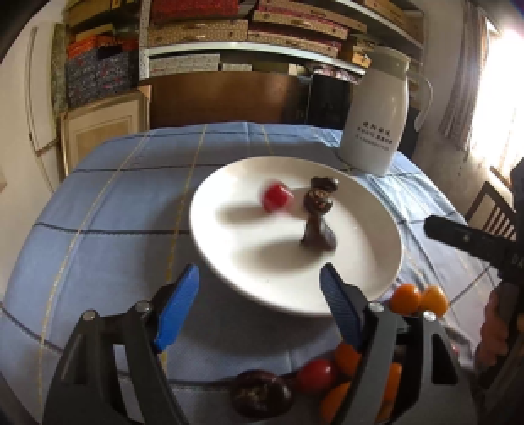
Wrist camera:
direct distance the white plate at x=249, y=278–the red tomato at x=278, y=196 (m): 0.103
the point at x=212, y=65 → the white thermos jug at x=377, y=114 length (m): 0.940
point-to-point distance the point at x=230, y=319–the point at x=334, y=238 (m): 0.137
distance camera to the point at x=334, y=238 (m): 0.210
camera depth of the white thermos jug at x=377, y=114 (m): 0.320
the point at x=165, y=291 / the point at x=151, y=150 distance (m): 0.406
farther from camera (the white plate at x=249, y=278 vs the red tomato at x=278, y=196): red tomato
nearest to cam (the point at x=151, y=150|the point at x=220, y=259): point at x=220, y=259
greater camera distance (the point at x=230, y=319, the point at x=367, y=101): point at x=367, y=101
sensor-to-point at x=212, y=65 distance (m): 0.846
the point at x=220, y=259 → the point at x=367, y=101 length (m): 0.403
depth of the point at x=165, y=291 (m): 0.080
